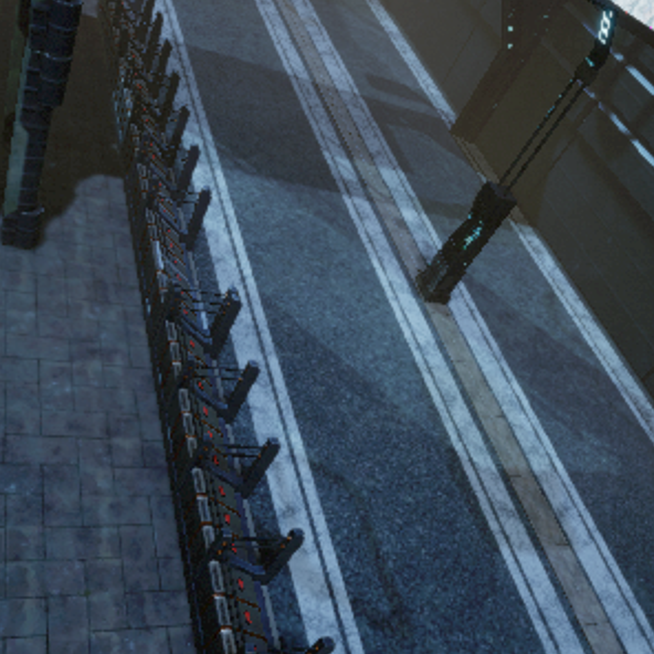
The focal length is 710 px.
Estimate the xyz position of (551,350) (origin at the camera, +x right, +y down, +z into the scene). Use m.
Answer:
(4.57, 0.56, 15.01)

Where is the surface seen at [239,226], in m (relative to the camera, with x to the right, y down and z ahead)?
(-1.67, -1.81, 13.32)

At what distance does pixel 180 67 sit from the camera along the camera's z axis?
16.8m

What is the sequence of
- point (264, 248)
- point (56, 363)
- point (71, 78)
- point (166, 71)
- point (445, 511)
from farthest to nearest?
point (166, 71), point (71, 78), point (264, 248), point (445, 511), point (56, 363)

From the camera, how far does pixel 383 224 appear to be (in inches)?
620

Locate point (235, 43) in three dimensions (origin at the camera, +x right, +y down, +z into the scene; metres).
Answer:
(-2.46, -7.27, 19.05)

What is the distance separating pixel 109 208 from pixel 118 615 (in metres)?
7.16

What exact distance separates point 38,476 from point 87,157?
6.84 m

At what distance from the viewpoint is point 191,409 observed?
8.39 m

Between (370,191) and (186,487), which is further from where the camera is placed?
(370,191)

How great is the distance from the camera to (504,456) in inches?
468

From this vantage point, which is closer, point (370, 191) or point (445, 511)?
point (445, 511)

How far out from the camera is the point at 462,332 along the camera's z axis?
555 inches

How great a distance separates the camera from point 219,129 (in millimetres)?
15557

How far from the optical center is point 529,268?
17.2 meters

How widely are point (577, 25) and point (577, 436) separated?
10659 millimetres

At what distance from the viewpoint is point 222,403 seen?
373 inches

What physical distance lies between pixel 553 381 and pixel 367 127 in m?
8.48

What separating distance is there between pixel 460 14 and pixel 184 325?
56.4 ft

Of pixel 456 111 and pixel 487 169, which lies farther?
pixel 456 111

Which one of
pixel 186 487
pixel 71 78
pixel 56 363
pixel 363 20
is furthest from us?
pixel 363 20

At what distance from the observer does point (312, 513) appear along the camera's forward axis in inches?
367

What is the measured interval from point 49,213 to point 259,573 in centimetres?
684
